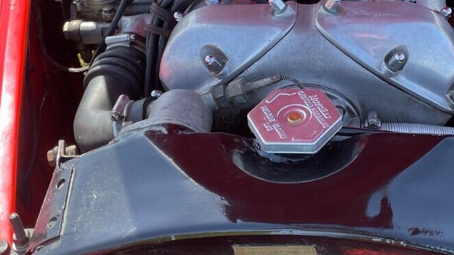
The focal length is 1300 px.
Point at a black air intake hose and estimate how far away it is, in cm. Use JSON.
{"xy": [105, 94], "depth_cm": 143.3}
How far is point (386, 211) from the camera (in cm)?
119.4
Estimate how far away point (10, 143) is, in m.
1.396
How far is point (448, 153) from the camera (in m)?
1.252
